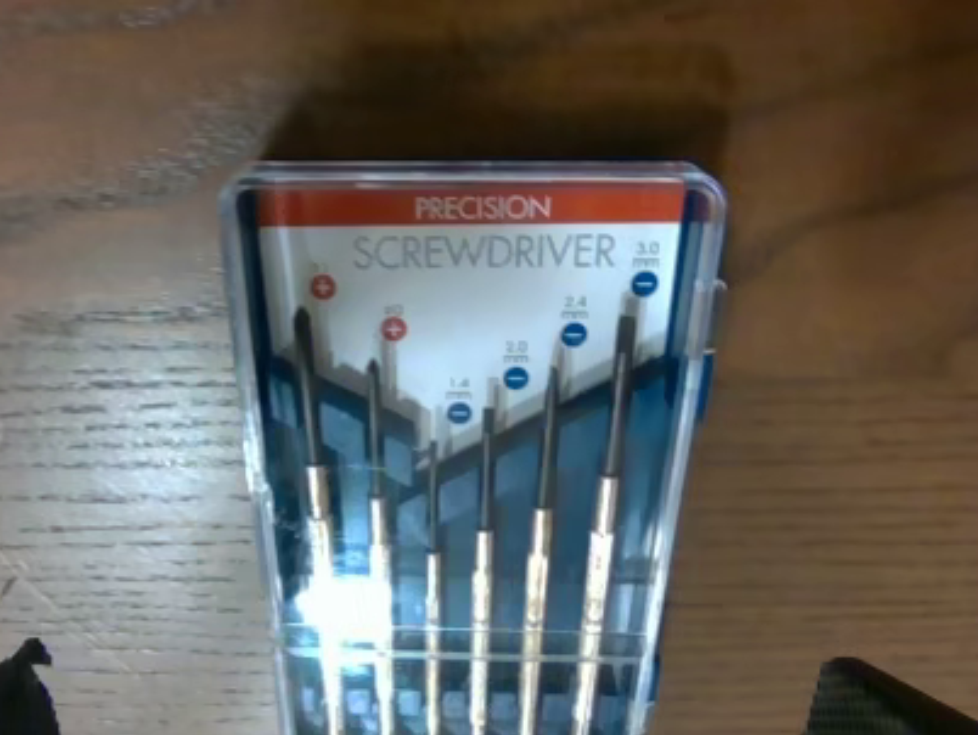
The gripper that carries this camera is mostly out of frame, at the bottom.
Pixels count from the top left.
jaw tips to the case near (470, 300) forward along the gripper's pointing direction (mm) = 53
